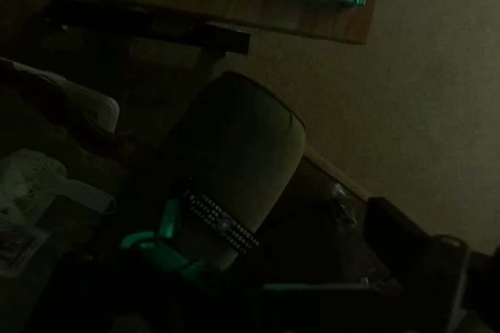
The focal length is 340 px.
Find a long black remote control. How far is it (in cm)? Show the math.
Position in the image: (236, 233)
Edges: (178, 185), (251, 248)
Size in the image = √((251 - 178)² + (248 - 185)²) = 96 px
Real size ≈ 17.3 cm
Distance = focal length × real size / size in the image = 340 × 17.3 / 96 = 61.3 cm
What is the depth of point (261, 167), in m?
0.641
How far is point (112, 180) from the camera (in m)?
0.724
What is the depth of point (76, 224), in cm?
73.8
